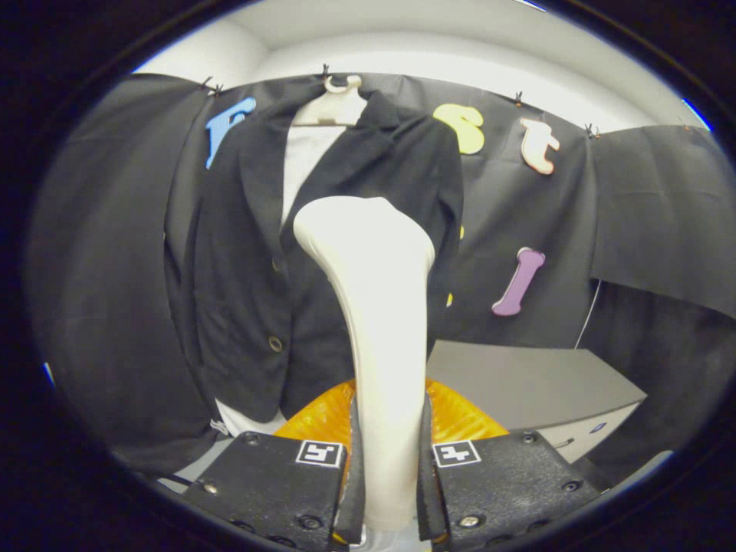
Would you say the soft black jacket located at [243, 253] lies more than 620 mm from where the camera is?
No
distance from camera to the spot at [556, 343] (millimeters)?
About 774 mm
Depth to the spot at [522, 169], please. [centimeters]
About 67.3 cm
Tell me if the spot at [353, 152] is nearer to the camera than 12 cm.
No
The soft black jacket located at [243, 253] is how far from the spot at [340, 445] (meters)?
About 0.293 m
